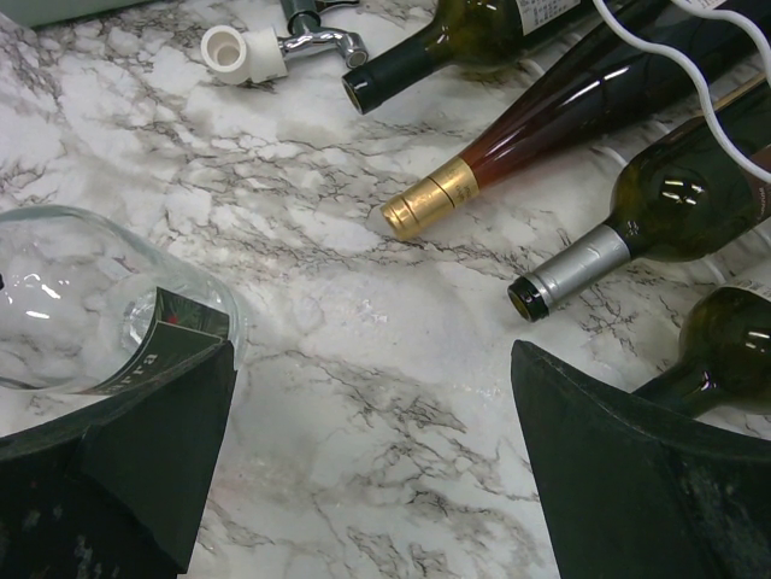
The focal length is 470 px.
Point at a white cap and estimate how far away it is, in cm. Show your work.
Position in the image: (239, 57)
Edge pixels: (202, 54), (282, 54)
Size in the image = 282 - 202 = 80 px
Physical size: about 5.9 cm
Depth = focal length * physical size / size in the image = 470 * 5.9 / 80 = 34.7 cm
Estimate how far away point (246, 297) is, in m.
0.355
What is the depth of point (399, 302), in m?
0.339
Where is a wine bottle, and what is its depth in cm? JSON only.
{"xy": [480, 35], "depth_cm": 31.3}
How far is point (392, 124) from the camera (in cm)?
37.4
